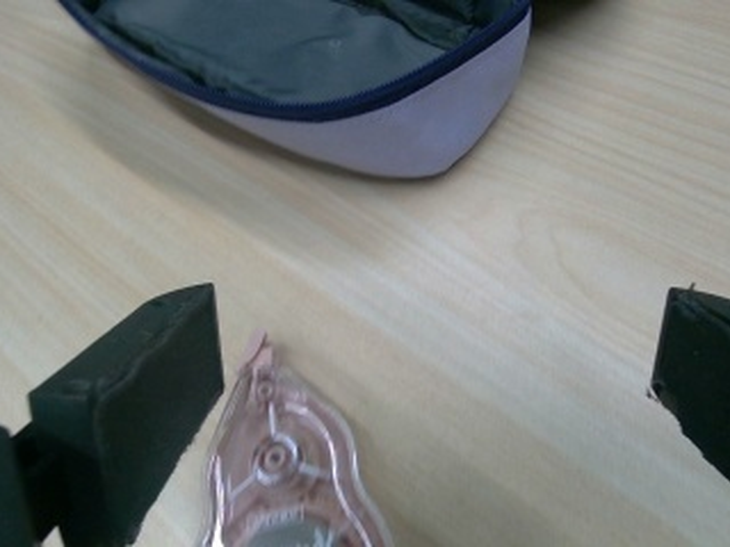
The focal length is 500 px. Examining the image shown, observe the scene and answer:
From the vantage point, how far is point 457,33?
0.229 meters

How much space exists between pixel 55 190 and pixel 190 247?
0.237 feet

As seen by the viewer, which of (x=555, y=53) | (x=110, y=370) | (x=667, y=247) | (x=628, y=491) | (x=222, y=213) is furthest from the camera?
(x=555, y=53)

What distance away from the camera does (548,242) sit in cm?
17.4

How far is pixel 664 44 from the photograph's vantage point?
0.228 meters

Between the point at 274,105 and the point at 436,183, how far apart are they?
6.8cm

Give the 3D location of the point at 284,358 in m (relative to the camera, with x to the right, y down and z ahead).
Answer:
(-0.026, 0.027, 0.161)

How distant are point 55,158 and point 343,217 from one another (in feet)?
0.441

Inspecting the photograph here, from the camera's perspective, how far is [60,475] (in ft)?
0.204

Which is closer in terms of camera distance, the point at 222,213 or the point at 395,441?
the point at 395,441

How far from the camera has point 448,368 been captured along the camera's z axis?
0.154 meters

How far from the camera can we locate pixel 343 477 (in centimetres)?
13.9

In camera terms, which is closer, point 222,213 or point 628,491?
point 628,491

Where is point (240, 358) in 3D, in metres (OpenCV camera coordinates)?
(-0.040, 0.028, 0.162)

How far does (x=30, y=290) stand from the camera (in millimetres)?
185

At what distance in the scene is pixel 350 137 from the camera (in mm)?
167

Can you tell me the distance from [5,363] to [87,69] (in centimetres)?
16.1
